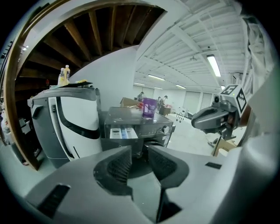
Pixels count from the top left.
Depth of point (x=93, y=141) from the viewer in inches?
21.4 inches
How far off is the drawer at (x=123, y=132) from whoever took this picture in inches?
17.1 inches
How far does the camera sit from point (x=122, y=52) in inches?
55.7 inches
